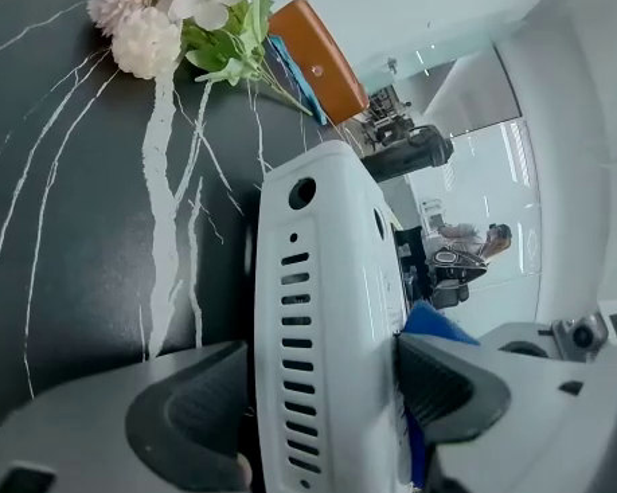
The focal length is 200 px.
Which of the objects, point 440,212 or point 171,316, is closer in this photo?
point 171,316

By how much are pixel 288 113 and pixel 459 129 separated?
10.849 ft

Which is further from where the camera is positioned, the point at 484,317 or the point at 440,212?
the point at 484,317

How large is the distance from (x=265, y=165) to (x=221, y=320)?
0.138 meters

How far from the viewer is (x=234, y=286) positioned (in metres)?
0.129

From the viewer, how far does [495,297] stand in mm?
2340

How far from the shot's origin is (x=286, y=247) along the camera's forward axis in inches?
4.33

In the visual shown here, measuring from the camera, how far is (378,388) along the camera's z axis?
85 mm

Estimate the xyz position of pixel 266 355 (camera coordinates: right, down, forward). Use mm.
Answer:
(-22, 57, 98)

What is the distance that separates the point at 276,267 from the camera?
0.364ft

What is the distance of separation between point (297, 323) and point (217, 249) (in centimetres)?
7.0

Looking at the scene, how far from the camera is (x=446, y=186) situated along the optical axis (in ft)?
7.102

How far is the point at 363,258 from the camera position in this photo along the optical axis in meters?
0.105

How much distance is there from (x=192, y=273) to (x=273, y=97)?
23.1 centimetres

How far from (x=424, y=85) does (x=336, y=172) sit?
3858 mm

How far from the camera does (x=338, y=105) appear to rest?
1.170ft

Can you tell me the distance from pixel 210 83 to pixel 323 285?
19.1 centimetres

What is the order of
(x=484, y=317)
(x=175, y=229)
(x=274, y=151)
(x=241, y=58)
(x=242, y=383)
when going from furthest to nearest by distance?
(x=484, y=317) → (x=274, y=151) → (x=241, y=58) → (x=175, y=229) → (x=242, y=383)

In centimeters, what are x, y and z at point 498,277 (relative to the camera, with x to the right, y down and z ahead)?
(272.4, 48.2, 224.3)

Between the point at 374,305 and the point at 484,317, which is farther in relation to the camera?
the point at 484,317

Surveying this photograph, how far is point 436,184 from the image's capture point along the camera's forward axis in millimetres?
2217

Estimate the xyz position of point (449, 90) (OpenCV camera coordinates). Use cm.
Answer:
(204.2, -228.7, 210.1)

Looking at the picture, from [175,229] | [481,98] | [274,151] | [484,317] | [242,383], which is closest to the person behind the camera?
[242,383]
